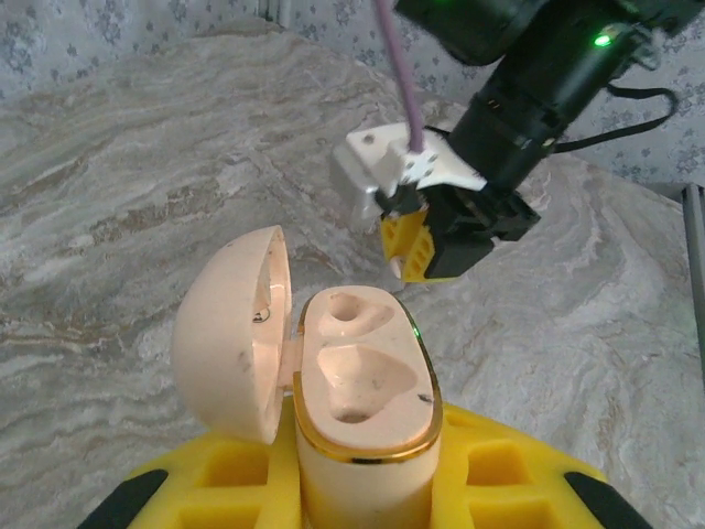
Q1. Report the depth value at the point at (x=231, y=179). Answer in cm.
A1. 41.9 cm.

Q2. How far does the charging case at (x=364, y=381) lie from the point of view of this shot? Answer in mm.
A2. 69 mm.

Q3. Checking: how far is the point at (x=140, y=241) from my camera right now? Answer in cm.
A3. 34.7 cm.

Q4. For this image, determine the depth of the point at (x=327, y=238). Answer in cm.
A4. 39.6 cm.

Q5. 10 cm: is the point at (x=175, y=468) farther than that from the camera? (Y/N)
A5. N.

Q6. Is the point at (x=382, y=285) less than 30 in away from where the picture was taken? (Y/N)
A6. Y.

